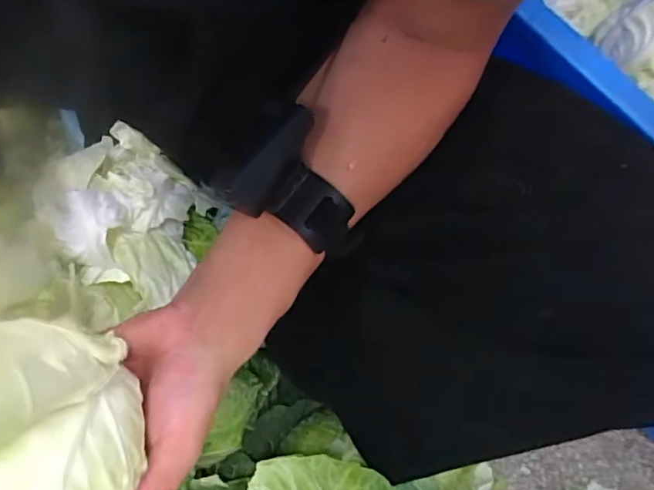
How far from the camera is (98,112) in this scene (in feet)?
1.480

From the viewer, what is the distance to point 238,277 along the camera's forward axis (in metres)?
0.335

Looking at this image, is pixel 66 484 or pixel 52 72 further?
pixel 52 72

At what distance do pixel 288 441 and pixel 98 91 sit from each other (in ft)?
1.284

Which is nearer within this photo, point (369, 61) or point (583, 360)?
point (369, 61)

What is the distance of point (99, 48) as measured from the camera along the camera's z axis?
0.400 m

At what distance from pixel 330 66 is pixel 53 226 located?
24.5 cm

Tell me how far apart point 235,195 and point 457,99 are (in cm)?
15.1

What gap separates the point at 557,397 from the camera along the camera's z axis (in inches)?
16.10

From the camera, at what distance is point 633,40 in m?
0.704

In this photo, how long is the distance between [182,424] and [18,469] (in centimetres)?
9.8

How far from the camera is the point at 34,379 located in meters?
0.203

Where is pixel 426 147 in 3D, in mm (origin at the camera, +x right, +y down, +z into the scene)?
(58, -60, 370)

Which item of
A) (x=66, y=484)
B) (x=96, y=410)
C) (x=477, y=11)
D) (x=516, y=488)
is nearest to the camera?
(x=66, y=484)

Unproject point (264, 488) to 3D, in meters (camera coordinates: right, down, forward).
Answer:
(-0.062, 0.234, 0.528)

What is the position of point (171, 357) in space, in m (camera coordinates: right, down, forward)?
(-0.094, 0.067, 0.321)

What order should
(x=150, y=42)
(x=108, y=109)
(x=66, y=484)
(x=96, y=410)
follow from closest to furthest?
(x=66, y=484) < (x=96, y=410) < (x=150, y=42) < (x=108, y=109)

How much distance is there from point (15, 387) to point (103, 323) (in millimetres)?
246

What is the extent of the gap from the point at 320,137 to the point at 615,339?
0.216 meters

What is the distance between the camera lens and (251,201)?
12.55 inches

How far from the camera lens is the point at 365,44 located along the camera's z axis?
1.177ft

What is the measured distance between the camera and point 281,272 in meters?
0.349

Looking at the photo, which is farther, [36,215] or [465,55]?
[36,215]
